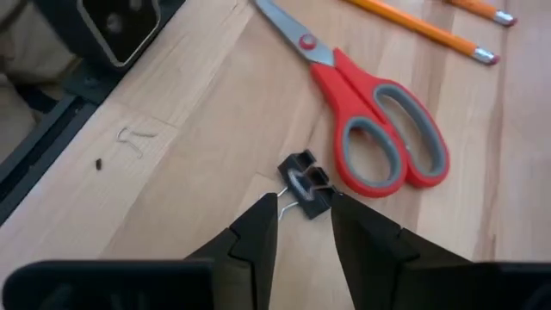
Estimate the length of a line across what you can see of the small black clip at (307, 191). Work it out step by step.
Actual size ~ 3.3 cm
Edge pixels: (285, 160), (322, 212)
Size in the image = sqrt((322 - 285)**2 + (212 - 160)**2) = 64 px
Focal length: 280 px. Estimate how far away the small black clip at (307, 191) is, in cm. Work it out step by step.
Distance from the camera = focal length * actual size / size in the image = 280 * 3.3 / 64 = 14.4 cm
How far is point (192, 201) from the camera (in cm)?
13.8
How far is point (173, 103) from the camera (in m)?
0.154
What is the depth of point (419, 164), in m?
0.162
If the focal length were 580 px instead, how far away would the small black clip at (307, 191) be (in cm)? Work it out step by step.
Distance from the camera = focal length * actual size / size in the image = 580 * 3.3 / 64 = 29.9 cm
